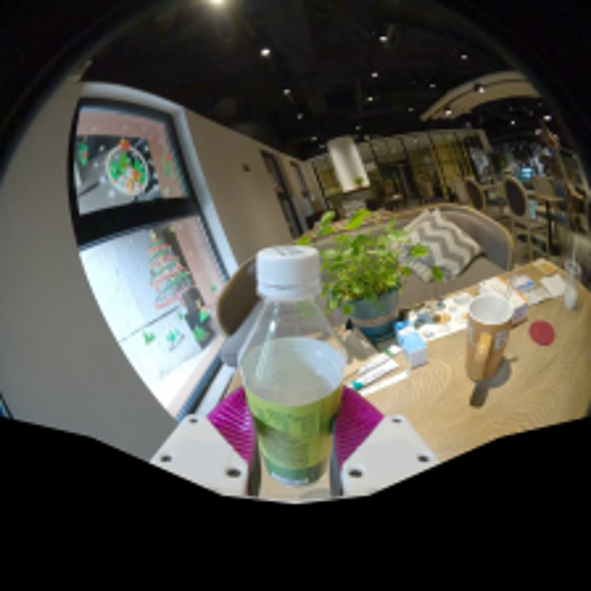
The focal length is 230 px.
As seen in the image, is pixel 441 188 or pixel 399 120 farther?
pixel 441 188

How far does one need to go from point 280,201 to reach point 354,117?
2794 millimetres

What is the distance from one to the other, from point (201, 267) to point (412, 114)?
20.355ft

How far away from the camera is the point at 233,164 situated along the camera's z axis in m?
2.135

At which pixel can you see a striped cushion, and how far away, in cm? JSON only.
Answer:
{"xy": [441, 244], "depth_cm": 109.3}

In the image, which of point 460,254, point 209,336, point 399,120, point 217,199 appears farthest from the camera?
point 399,120

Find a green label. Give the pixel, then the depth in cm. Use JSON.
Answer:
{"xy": [296, 434], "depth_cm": 9.8}

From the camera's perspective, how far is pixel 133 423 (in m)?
0.560

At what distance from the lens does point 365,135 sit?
461.4 centimetres

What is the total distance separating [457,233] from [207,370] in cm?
173.9

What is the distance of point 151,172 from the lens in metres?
1.123

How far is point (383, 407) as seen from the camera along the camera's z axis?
0.337m

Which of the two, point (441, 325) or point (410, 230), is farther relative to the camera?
point (410, 230)

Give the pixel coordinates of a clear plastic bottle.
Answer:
(294, 365)

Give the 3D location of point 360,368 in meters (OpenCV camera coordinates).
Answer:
(0.128, 0.150, 0.441)

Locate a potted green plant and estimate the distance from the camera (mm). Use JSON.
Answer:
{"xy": [368, 262], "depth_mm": 443}

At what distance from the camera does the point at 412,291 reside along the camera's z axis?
3.577 ft

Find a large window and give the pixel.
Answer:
(138, 238)

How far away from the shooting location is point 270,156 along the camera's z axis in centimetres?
375.0

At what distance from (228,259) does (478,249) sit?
1.826m

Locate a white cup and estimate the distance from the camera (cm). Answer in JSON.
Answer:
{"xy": [492, 315], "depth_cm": 28.5}

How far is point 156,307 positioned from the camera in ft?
3.508

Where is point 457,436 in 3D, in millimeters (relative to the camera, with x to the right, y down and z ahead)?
(235, 208, 218)
